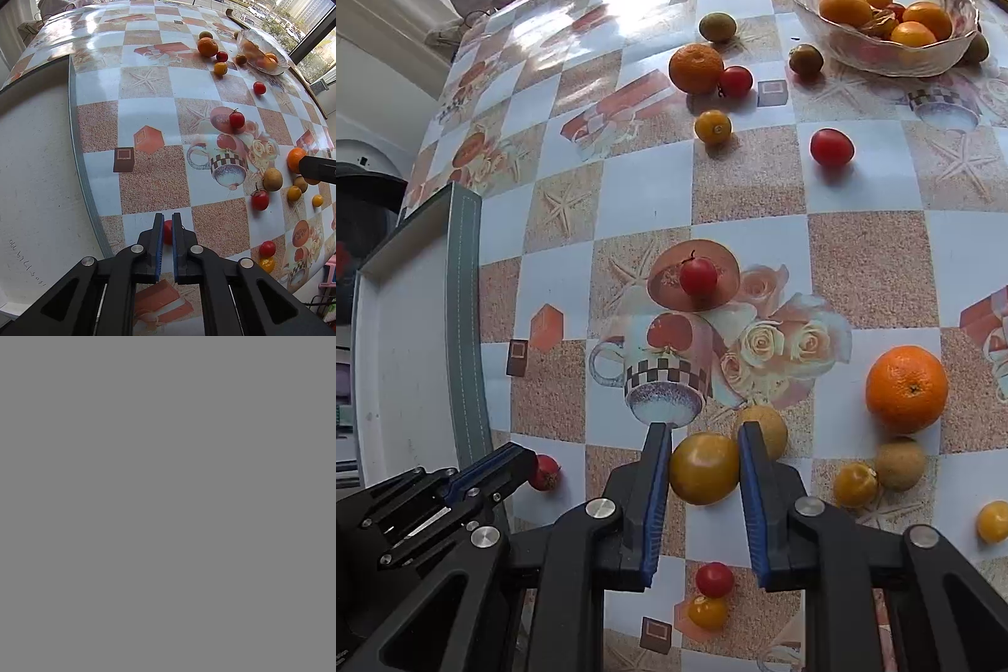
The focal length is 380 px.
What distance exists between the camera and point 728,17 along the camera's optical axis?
20.8cm

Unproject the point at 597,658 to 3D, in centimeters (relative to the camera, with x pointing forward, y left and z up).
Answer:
(4.2, 1.3, -4.8)

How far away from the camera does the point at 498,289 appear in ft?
0.89

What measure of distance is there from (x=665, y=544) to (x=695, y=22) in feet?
1.27

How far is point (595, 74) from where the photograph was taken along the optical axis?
0.894 feet

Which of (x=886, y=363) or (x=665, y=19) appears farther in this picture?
(x=665, y=19)

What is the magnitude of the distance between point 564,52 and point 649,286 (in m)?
0.29

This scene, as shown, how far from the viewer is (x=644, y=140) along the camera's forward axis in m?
0.24

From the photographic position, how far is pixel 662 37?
0.25 m

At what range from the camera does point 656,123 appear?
23.7cm

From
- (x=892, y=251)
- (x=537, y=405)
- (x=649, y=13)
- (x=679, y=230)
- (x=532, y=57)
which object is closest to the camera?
(x=892, y=251)

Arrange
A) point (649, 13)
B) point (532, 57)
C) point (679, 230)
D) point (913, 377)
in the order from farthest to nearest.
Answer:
point (532, 57), point (649, 13), point (679, 230), point (913, 377)

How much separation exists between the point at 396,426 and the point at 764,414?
1.169ft

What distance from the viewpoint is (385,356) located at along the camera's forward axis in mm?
330

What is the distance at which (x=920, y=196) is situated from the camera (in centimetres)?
16.6

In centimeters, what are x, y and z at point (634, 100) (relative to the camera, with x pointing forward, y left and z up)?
(24.9, 3.1, 17.7)

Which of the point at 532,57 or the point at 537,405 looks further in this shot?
the point at 532,57

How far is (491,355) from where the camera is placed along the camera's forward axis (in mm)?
265

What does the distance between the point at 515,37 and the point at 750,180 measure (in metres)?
0.42

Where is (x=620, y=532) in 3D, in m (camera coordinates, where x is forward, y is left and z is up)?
(0.074, 0.012, -0.042)

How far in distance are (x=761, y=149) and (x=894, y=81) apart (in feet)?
0.35

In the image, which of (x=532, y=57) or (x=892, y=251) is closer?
(x=892, y=251)

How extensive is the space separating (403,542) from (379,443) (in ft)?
0.93
